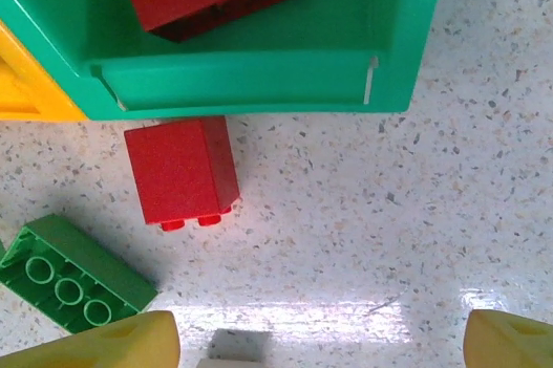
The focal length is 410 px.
Distance from the fingertips to the green brick at (52, 266): 14.8 cm.
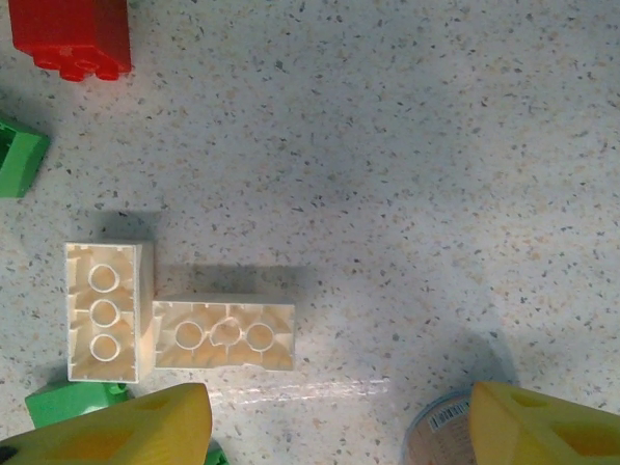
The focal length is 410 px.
Distance from the fingertips to the green brick at (24, 145): 18.0 cm.
